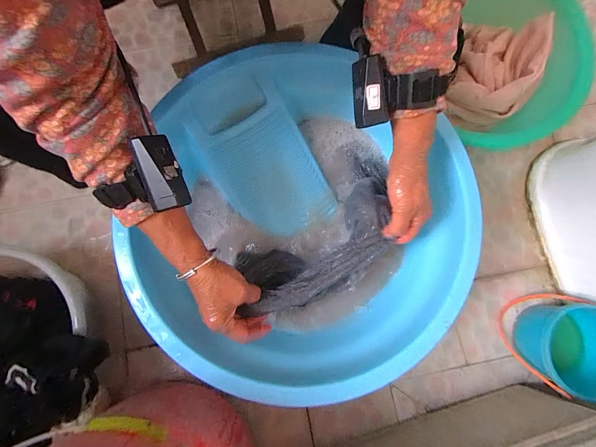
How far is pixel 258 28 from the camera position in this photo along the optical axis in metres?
0.602

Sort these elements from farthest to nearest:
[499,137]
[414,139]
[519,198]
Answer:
[519,198], [499,137], [414,139]

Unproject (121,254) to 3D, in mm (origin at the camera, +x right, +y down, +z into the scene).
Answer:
(-229, 41, 355)

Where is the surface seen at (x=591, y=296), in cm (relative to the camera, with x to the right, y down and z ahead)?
(51.3, 12.7, 47.6)

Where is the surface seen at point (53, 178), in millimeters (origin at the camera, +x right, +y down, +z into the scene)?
(-482, -89, 537)

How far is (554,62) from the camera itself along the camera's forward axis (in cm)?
48.1

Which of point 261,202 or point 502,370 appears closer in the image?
point 261,202

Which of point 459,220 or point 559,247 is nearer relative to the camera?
point 459,220

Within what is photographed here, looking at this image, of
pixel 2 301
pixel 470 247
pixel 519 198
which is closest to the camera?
pixel 470 247

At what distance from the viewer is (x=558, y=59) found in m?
0.479

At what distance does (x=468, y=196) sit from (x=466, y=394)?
0.385 m

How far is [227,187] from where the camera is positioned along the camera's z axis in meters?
0.435

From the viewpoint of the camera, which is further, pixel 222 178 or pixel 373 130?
pixel 373 130

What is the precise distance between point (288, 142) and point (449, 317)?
34.4 cm

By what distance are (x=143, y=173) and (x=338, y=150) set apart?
0.324 m

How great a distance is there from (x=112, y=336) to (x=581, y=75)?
92.6cm

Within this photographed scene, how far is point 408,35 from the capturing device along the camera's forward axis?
0.267 metres

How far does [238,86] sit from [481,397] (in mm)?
681

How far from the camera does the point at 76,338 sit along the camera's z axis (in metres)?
0.391

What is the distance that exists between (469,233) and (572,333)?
36.0cm

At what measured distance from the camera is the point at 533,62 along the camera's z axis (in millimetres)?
458

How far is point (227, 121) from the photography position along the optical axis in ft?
1.381

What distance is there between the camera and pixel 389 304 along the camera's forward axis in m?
0.430
